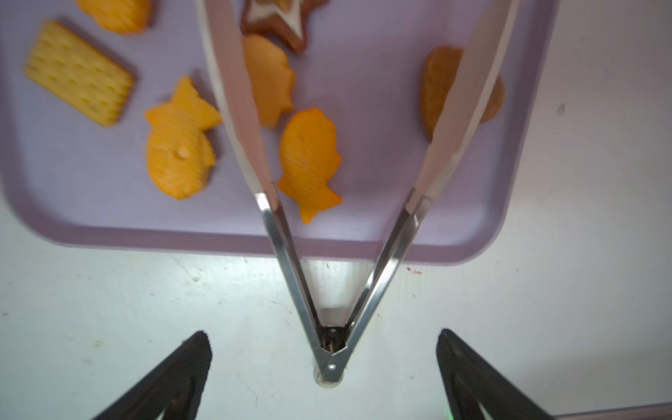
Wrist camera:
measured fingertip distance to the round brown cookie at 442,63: 0.153 meters
